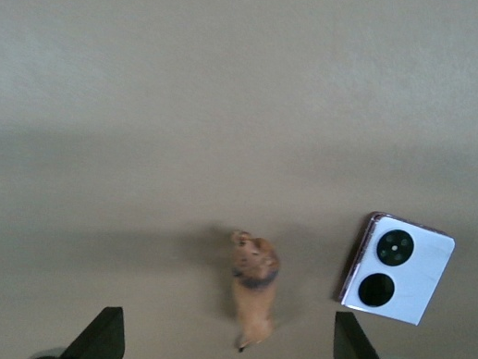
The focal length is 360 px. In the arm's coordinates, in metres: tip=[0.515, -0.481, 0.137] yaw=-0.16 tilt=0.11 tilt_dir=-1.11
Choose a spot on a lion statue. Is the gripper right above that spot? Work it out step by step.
Lion statue: pixel (254, 290)
Where the gripper would land: (229, 244)
Gap right in the picture ≈ 0.017 m
Gap up in the picture ≈ -0.016 m
Picture right, in the arm's axes = (cos(yaw), sin(yaw)) = (cos(-0.16), sin(-0.16)) = (0.987, -0.159)
Picture up, in the arm's axes = (-sin(yaw), cos(yaw)) = (0.159, 0.987)
Move = gap right × picture right + gap up × picture up = 0.017 × (0.987, -0.159) + (-0.016) × (0.159, 0.987) = (0.014, -0.018) m
New position = tip + move = (0.515, -0.481) + (0.014, -0.018) = (0.529, -0.499) m
Distance to move = √(0.014² + (-0.018)²) = 0.023 m
Lined up (within 0.02 m)? 0.023 ≥ 0.02, so no
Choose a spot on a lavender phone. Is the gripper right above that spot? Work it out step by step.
Lavender phone: pixel (398, 270)
Where the gripper would land: (229, 244)
Gap right in the picture ≈ 0.140 m
Gap up in the picture ≈ -0.024 m
Picture right, in the arm's axes = (cos(yaw), sin(yaw)) = (cos(-0.16), sin(-0.16)) = (0.987, -0.159)
Picture up, in the arm's axes = (-sin(yaw), cos(yaw)) = (0.159, 0.987)
Move = gap right × picture right + gap up × picture up = 0.140 × (0.987, -0.159) + (-0.024) × (0.159, 0.987) = (0.134, -0.046) m
New position = tip + move = (0.515, -0.481) + (0.134, -0.046) = (0.649, -0.527) m
Distance to move = √(0.134² + (-0.046)²) = 0.142 m
Lined up (within 0.02 m)? 0.142 ≥ 0.02, so no
